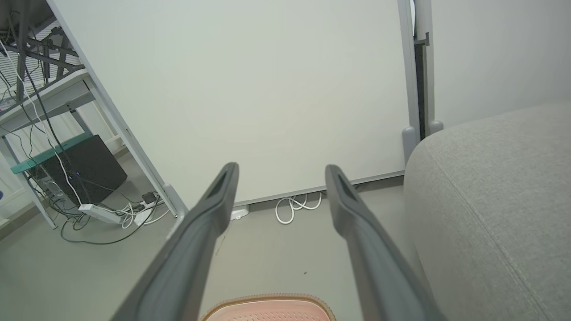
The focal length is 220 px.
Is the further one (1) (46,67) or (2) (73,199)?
(2) (73,199)

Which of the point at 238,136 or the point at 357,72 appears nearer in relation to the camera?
the point at 357,72

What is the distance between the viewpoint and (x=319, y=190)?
0.855 m

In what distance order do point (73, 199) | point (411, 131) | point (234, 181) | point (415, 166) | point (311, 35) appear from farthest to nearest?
point (73, 199), point (411, 131), point (311, 35), point (415, 166), point (234, 181)

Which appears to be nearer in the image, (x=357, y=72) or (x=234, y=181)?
(x=234, y=181)

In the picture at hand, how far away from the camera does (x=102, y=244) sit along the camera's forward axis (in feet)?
3.745

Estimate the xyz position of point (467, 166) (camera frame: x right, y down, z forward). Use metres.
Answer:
(0.277, 0.010, 0.320)

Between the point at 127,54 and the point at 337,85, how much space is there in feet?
2.200

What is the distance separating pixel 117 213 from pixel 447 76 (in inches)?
69.59

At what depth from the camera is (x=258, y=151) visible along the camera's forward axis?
0.803 m

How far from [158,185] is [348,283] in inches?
38.75

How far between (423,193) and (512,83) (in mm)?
538

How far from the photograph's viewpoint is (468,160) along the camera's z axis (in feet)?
1.077

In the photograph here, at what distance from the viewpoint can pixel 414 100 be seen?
2.135ft

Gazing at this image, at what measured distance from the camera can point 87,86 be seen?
916 millimetres

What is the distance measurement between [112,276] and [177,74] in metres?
0.892

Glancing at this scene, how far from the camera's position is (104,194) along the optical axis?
1806mm

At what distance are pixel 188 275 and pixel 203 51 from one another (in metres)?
0.725

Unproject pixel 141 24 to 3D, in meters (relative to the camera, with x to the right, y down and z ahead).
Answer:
(-0.426, -0.404, 0.633)

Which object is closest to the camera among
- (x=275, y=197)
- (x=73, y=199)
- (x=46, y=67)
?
(x=275, y=197)

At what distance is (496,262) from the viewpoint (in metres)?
0.216

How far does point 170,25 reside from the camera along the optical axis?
0.625m

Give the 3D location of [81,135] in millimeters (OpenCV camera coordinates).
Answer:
(-1726, -208, 1804)
